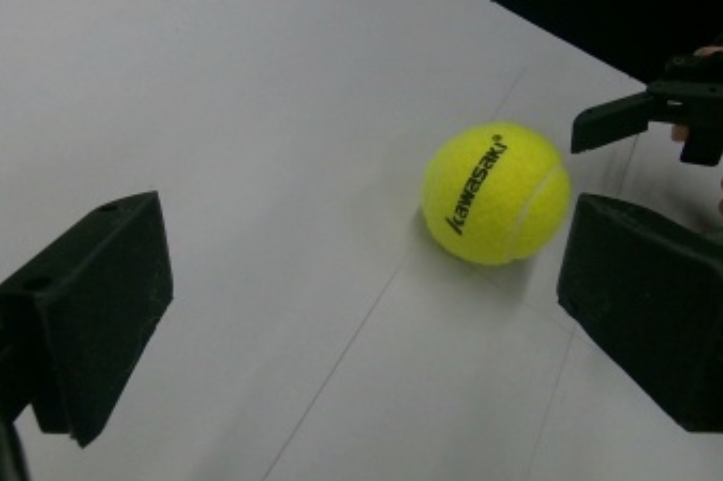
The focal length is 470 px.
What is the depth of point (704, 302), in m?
0.07
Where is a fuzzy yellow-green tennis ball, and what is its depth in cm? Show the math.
Position in the image: (495, 195)
Endpoints: (463, 258), (528, 128)
Size in pixels = sqrt((528 - 463)**2 + (258 - 128)**2) = 145 px
True size ~ 6.4 cm
Depth = focal length * true size / size in pixels = 470 * 6.4 / 145 = 20.7 cm
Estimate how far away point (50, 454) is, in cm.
16.0
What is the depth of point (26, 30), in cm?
25.3
